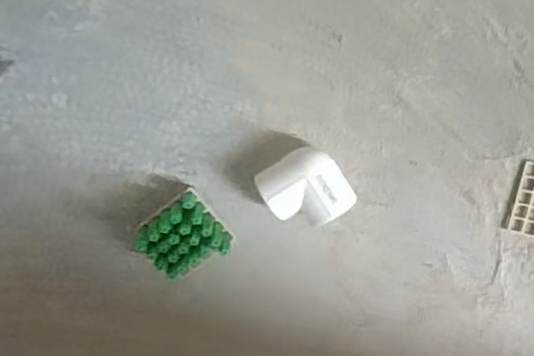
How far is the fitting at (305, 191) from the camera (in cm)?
34.1
